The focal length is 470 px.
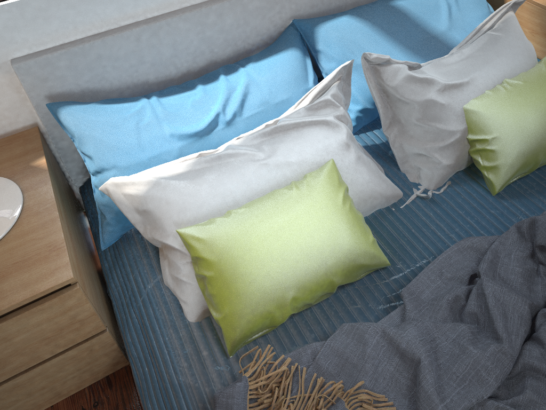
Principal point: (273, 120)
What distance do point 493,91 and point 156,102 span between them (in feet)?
3.44

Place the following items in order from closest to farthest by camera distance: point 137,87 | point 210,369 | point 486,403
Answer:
point 486,403 < point 210,369 < point 137,87

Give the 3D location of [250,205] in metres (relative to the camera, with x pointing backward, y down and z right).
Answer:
(-1.21, 0.22, -0.06)

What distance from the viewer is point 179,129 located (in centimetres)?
137

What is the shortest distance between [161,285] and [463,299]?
2.52 ft

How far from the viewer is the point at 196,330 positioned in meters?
1.16

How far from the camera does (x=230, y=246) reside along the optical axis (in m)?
1.13

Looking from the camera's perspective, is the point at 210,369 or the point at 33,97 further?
the point at 33,97

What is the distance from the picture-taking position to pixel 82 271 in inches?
47.5

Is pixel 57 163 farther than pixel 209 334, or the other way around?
pixel 57 163

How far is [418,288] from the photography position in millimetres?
1137

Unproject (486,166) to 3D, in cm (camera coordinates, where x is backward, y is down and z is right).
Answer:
(-140, 14, 64)

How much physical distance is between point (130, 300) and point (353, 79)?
99 centimetres

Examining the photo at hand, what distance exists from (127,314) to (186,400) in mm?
320

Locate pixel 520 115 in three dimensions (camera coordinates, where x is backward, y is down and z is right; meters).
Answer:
(-1.40, -0.01, 0.75)

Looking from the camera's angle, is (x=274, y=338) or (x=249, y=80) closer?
(x=274, y=338)

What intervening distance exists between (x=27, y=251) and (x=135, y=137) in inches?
15.6

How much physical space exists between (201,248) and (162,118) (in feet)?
1.40

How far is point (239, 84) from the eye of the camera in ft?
4.91

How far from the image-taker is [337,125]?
1.37 m

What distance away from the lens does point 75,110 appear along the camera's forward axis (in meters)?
1.35

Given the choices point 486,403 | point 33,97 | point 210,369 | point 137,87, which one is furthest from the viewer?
point 137,87

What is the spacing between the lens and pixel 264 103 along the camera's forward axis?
1.48 metres
